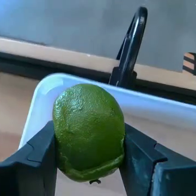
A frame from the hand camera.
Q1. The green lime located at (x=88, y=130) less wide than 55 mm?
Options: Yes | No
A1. Yes

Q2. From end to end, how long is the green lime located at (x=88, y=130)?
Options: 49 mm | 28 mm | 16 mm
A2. 49 mm

